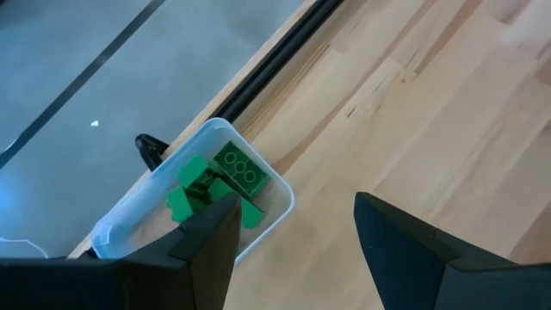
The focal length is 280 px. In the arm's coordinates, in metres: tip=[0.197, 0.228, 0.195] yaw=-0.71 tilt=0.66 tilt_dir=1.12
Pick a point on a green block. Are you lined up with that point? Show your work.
Green block: at (251, 179)
Spot straight below the gripper: (324, 228)
Error right in the picture: about -0.078 m
Error up in the picture: about 0.053 m
Picture right, in the arm's axes = (cos(yaw), sin(yaw)) = (cos(-0.71), sin(-0.71)) = (0.758, -0.652)
Picture up, in the arm's axes = (-sin(yaw), cos(yaw)) = (0.652, 0.758)
Move = error right * picture right + error up * picture up = -0.078 * (0.758, -0.652) + 0.053 * (0.652, 0.758) = (-0.025, 0.091) m
Goal = tip + move = (0.197, 0.228) + (-0.025, 0.091) = (0.172, 0.319) m
Distance to move = sqrt((-0.025)^2 + 0.091^2) = 0.094 m
Lined up (within 0.02 m)? 0.094 >= 0.02, so no
